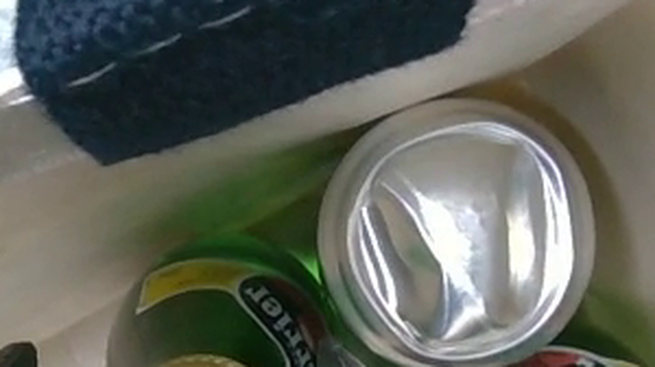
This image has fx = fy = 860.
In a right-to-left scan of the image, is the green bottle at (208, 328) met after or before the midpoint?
after

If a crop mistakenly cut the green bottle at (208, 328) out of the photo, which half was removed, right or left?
left

